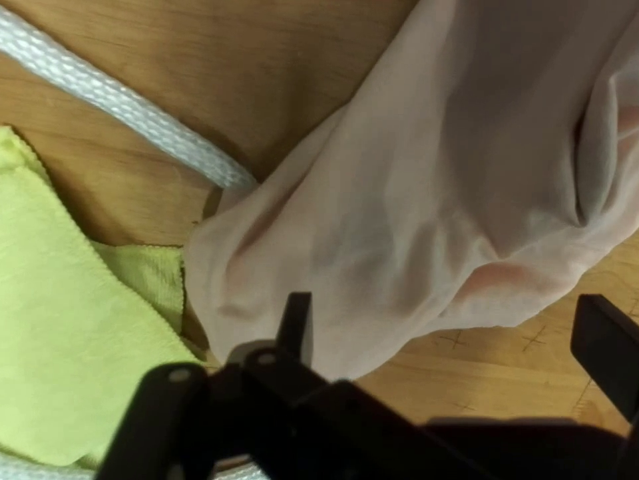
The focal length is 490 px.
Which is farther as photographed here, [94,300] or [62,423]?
[62,423]

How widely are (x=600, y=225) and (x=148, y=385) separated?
0.558 feet

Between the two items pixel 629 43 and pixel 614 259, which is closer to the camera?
pixel 629 43

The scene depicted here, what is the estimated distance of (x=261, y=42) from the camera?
0.624 ft

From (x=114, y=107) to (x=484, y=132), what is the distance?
0.470ft

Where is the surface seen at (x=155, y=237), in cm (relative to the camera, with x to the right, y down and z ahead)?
(-7.4, -0.1, 22.8)

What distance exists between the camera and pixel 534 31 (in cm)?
17.9

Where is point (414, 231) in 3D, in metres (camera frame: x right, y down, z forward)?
(0.038, -0.003, 0.194)

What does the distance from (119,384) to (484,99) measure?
0.686 ft

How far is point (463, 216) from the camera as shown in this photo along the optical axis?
0.642 ft

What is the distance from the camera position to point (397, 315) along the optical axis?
0.645ft

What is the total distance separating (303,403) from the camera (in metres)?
0.092

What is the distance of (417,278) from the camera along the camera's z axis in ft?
0.638

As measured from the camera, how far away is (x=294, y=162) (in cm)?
18.9

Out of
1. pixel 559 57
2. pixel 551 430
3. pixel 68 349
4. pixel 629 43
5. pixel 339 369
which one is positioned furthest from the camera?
pixel 68 349

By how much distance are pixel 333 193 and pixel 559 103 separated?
8.8 cm

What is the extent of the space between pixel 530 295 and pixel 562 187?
2.47 inches

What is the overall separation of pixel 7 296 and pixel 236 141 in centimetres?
11.7

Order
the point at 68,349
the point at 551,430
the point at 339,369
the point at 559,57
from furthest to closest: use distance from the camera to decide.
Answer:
the point at 68,349 > the point at 339,369 > the point at 559,57 > the point at 551,430

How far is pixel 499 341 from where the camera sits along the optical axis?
258 mm

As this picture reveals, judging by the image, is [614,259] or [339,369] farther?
[614,259]

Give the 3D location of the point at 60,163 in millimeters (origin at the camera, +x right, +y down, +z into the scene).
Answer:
(-108, -32, 212)

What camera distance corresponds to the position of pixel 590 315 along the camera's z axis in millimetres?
143
